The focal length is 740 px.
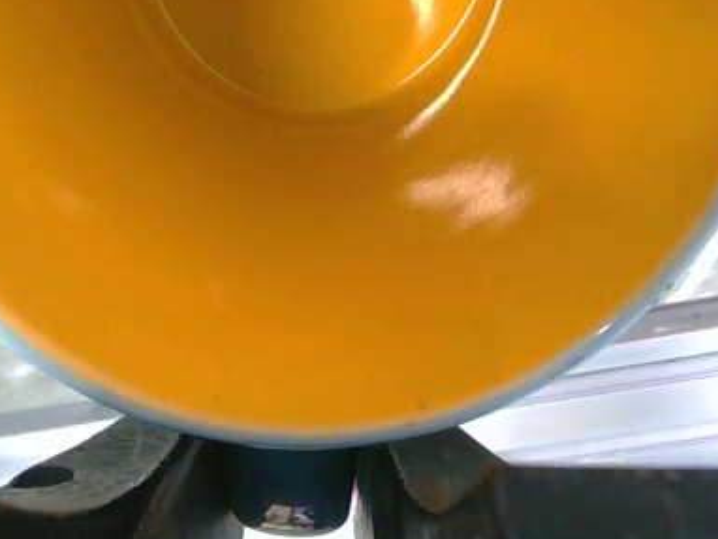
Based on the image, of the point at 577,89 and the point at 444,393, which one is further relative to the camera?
the point at 577,89

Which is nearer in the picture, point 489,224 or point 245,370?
point 245,370

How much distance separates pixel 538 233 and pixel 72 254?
0.195 ft

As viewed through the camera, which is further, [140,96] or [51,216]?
[140,96]

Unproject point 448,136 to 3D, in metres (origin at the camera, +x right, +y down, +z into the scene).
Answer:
(0.015, -0.023, 0.127)

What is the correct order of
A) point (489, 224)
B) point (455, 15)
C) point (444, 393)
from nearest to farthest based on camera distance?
point (444, 393) < point (489, 224) < point (455, 15)

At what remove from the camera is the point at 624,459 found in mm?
276

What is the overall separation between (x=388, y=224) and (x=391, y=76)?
41mm

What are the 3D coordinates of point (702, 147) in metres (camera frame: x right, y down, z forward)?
(0.039, -0.014, 0.085)

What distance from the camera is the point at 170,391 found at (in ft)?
0.26

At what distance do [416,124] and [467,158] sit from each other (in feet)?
0.06

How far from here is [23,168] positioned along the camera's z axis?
0.281 feet

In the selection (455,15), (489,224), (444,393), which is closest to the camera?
(444,393)

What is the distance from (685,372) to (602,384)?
0.091ft

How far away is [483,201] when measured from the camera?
0.11 m

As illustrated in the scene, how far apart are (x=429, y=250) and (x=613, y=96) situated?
0.108 ft

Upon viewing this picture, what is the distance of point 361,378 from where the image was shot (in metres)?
0.09

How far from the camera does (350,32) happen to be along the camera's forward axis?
139 mm

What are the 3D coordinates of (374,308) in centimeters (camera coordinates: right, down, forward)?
(0.2, 0.5, 9.8)

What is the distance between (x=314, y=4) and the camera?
0.450ft

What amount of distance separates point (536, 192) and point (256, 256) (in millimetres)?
41

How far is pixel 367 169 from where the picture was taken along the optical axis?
5.00 inches

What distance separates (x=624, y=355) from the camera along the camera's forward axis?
0.836ft
